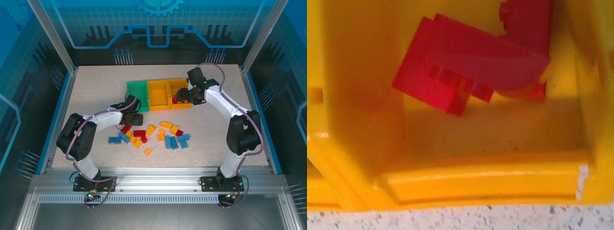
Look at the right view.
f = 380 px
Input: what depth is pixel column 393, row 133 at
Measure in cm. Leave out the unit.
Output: 20.4
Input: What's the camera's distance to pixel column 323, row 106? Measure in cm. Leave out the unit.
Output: 15.0
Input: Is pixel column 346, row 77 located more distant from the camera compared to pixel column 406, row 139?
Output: no
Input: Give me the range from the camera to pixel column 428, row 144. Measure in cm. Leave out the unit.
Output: 21.8
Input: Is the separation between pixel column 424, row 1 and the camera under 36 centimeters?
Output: yes
